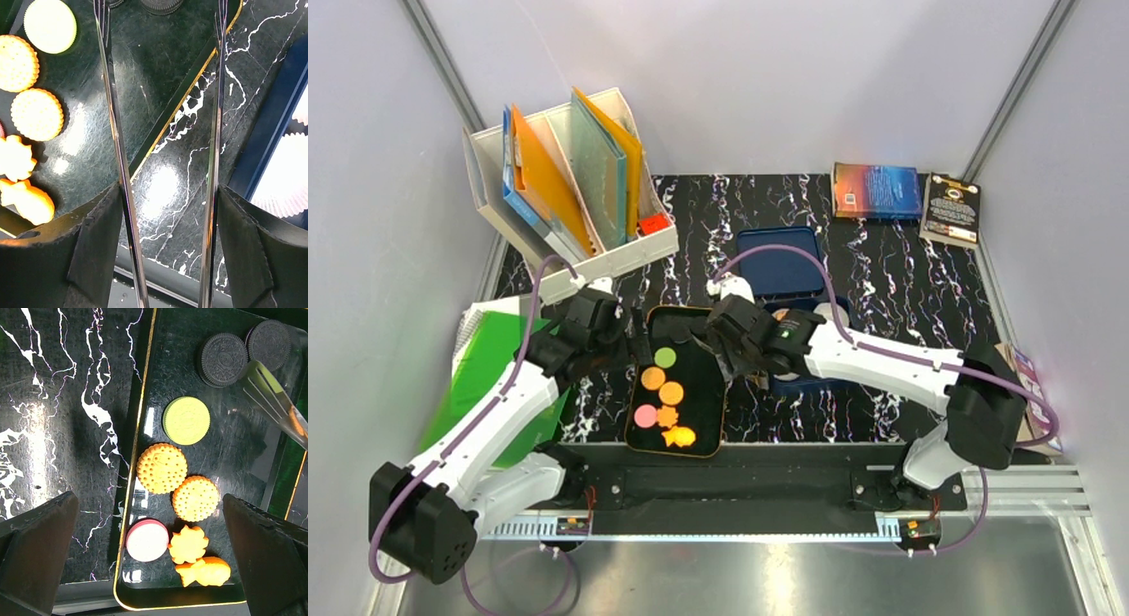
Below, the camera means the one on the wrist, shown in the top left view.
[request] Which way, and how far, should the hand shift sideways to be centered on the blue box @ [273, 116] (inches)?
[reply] 3in right
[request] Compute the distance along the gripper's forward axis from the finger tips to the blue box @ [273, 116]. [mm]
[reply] about 75mm
